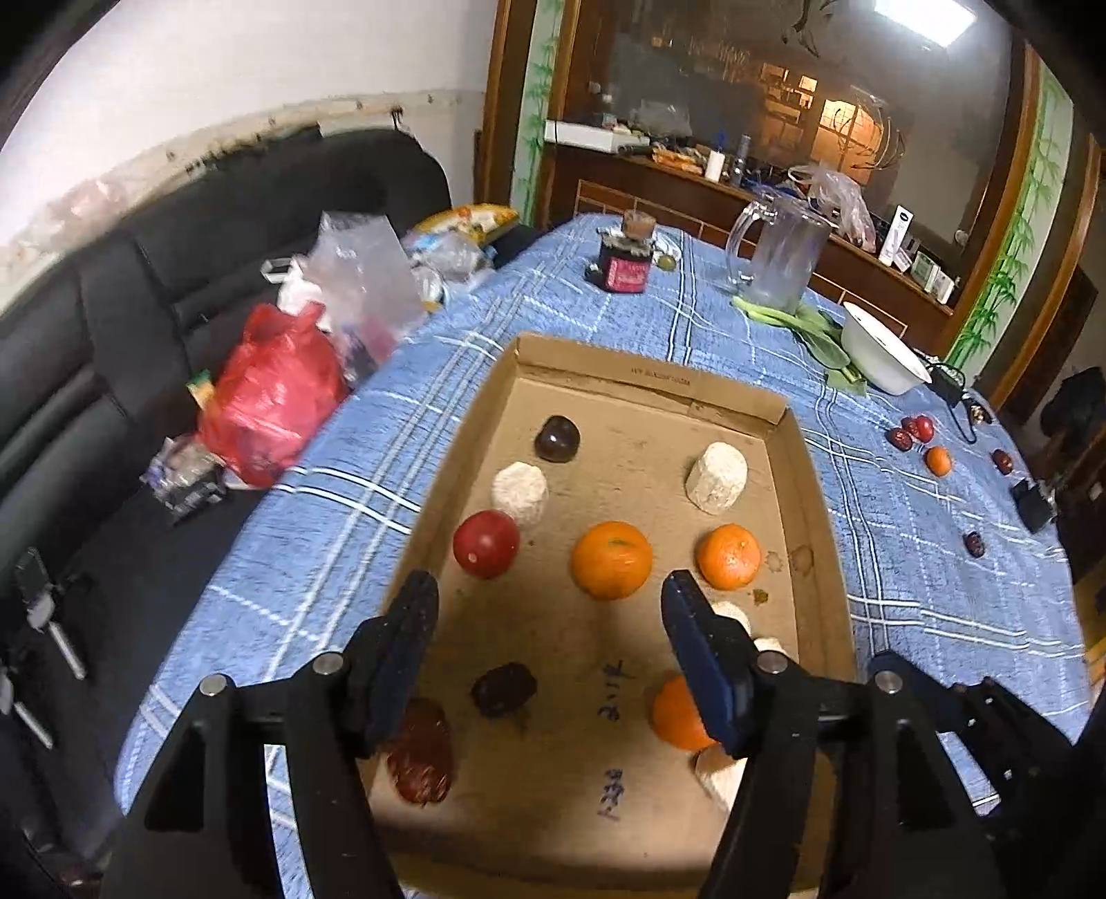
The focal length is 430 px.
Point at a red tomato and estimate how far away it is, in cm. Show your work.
Location: (485, 541)
Opposite edges: (470, 573), (501, 512)
Size in the image = √((501 − 470)² + (573 − 512)²) = 68 px
Actual size ≈ 3.0 cm
Depth = focal length × actual size ÷ size in the image = 430 × 3.0 ÷ 68 = 19.0 cm
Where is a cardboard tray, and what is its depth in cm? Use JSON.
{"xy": [524, 816], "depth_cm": 12.5}
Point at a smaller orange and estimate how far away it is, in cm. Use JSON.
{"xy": [727, 557], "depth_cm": 19.2}
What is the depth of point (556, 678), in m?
0.166
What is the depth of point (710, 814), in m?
0.127
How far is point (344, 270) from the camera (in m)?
0.546
